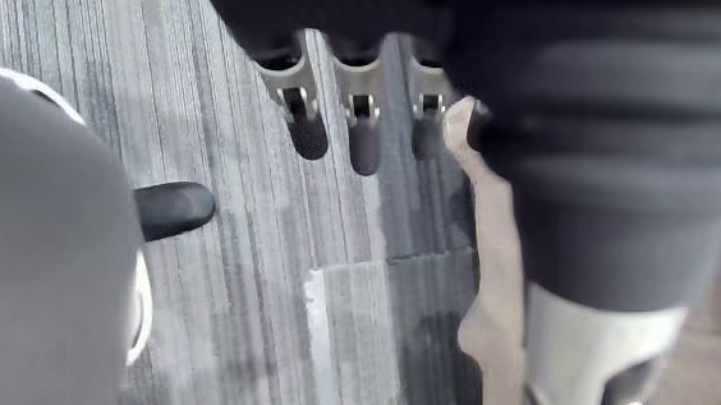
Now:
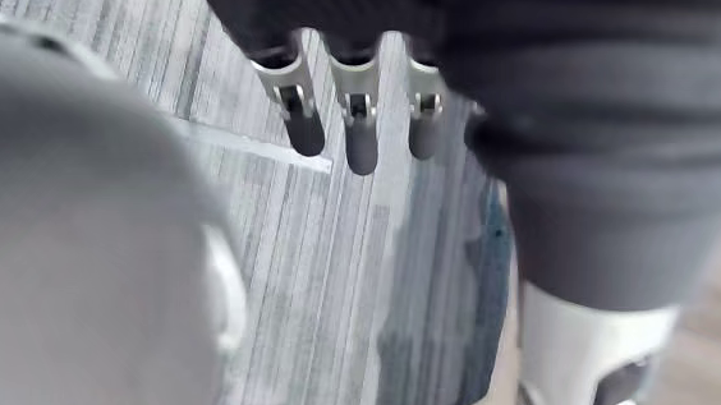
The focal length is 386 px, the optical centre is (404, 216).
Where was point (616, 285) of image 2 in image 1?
on the gripper
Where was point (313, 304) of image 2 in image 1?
hidden
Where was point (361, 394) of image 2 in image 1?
[368, 196]
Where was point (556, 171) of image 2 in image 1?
on the gripper
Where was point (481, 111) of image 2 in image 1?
on the gripper
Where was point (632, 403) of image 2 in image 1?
on the gripper
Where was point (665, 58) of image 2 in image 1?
on the gripper
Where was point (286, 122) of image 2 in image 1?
on the gripper
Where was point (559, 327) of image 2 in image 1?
on the gripper
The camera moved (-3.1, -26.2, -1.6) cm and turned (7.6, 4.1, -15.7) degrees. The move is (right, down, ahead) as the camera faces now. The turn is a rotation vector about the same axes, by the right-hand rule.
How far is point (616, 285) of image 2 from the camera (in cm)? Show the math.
Same point in image 1: it moves with the camera, so can't triangulate
Depth ≈ 6.3 cm
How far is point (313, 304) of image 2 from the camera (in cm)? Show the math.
Same point in image 1: hidden, so can't triangulate
Depth ≈ 60.8 cm
